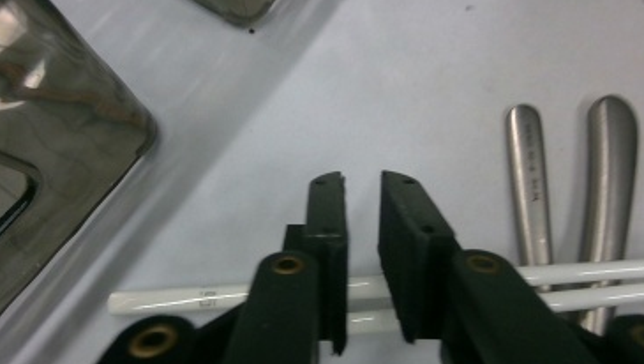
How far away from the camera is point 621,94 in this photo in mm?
149

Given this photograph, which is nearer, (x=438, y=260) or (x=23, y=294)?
(x=438, y=260)

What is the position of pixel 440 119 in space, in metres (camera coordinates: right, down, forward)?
(0.045, -0.024, 0.145)

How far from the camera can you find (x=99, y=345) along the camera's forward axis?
0.12 m

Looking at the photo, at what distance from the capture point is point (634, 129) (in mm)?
141

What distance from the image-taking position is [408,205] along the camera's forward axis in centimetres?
8.5

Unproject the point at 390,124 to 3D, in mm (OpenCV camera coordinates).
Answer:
(26, -22, 144)

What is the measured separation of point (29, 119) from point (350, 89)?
100mm

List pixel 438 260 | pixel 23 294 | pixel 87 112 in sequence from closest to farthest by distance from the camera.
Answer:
pixel 438 260
pixel 87 112
pixel 23 294

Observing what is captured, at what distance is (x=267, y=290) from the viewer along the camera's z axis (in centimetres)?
6.3

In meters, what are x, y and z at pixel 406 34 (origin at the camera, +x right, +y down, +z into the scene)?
(0.034, -0.060, 0.154)

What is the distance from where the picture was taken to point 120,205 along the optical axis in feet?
0.44

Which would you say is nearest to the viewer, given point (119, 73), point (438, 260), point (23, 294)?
point (438, 260)

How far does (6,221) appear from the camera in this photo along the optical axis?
0.10 meters

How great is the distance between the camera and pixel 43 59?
0.270 feet

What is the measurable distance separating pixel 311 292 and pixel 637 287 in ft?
0.38

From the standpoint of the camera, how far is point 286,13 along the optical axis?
15.5 cm

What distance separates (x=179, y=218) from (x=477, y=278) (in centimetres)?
10.3

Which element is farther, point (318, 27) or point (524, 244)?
point (318, 27)

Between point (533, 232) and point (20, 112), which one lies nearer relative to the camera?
point (20, 112)

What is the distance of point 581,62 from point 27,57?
0.18 metres

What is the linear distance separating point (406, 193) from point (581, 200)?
90 millimetres

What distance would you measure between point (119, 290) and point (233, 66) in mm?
90
